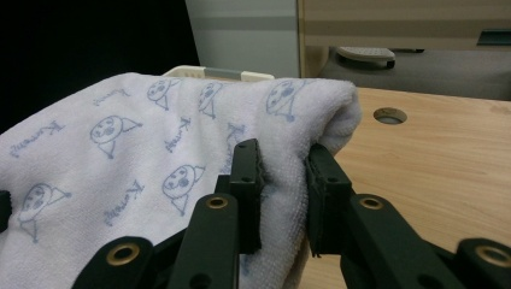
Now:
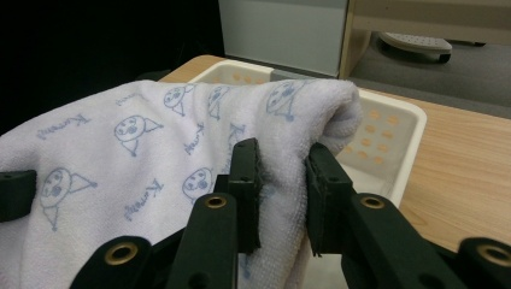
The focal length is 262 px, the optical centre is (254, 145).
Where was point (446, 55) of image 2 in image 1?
[392, 62]
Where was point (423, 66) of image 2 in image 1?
[374, 72]
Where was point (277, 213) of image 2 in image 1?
moved
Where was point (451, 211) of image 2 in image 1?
hidden
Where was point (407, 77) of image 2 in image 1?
[360, 82]
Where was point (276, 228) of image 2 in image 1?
moved
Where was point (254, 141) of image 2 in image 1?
moved
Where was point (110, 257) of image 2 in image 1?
on the gripper
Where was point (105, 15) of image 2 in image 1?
[99, 50]
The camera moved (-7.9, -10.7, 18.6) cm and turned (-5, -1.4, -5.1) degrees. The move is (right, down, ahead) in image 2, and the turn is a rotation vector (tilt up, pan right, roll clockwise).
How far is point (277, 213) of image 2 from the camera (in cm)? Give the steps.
Match in image 1: it moved, so can't triangulate
Estimated depth ≈ 8.7 cm
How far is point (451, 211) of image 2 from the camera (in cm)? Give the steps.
Match in image 1: hidden, so can't triangulate
Estimated depth ≈ 22.6 cm
